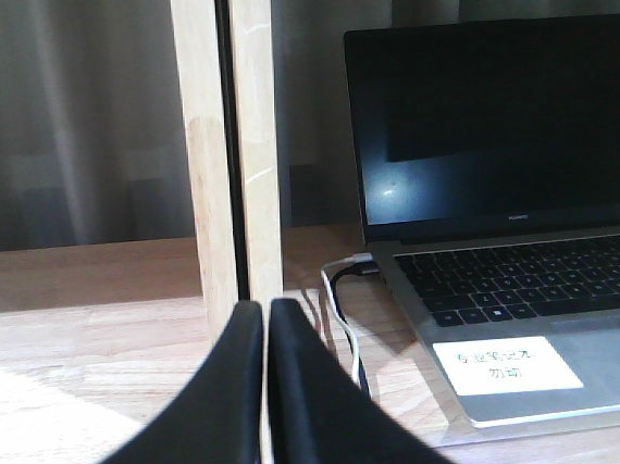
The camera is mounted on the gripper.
**Between saying the paper at [496, 366] is on the photo's right and saying it is on the photo's left, which is the mistake, the first or the second?**
The second

**Would pulling the keyboard at [561, 277] to the right bring it closer to the centre of the photo?**
No

